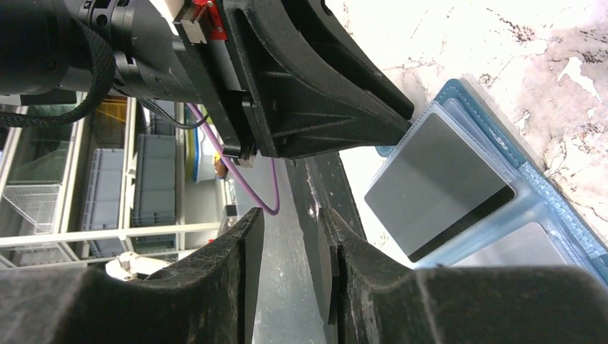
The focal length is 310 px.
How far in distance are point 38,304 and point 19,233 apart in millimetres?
2384

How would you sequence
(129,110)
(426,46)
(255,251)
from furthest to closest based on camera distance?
(129,110) → (426,46) → (255,251)

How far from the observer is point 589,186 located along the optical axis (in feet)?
0.386

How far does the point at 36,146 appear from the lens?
202.3 centimetres

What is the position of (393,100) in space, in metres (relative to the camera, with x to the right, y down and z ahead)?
(0.049, -0.042, 0.175)

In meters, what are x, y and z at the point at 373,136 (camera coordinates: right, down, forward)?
(0.038, -0.021, 0.175)

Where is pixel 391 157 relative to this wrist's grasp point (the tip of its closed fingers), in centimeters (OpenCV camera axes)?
(5.7, -2.8, 3.4)

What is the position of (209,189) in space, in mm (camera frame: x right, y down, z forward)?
(-730, 116, 2328)

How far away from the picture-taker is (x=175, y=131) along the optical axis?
226.0cm

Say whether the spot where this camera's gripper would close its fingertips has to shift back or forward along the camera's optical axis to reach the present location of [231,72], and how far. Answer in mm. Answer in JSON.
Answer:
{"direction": "back", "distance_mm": 18}

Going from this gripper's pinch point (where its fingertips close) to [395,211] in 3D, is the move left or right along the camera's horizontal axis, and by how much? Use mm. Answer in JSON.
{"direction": "right", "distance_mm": 63}

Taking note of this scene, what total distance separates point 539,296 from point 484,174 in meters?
0.127

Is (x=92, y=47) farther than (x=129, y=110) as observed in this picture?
No

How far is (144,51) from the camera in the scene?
13.9 cm

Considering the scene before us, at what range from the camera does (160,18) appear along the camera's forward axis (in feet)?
0.443

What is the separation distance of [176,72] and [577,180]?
17.5 centimetres

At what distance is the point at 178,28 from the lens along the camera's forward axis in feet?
0.348

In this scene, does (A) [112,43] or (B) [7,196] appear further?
(B) [7,196]

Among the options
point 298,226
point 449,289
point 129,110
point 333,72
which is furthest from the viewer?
point 129,110

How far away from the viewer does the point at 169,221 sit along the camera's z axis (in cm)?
187.8

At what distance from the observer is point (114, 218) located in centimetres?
183.9

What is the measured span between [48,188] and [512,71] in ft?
7.860

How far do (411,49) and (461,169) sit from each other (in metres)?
0.096

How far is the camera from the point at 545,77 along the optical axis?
13.0cm

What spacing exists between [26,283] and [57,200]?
229.7 cm

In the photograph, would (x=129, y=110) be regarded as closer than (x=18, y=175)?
No

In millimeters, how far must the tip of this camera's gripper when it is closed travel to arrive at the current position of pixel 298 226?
253
